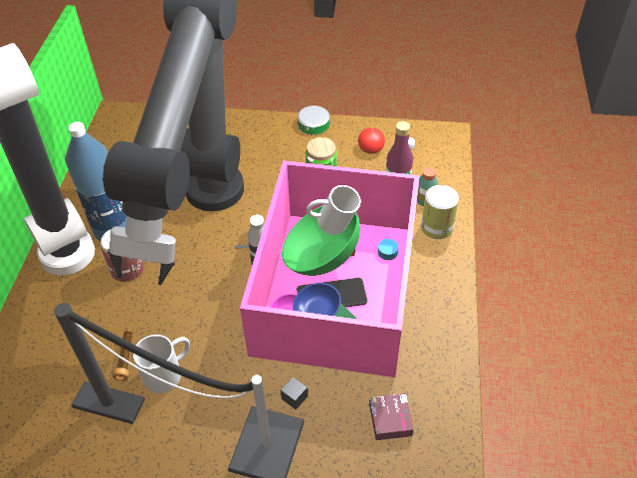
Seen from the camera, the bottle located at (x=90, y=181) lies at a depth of 5.0 feet.
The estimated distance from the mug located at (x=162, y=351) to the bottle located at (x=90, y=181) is 1.3 feet.
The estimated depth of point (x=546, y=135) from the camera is 9.7 feet.
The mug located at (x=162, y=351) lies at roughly 4.7 feet from the camera.
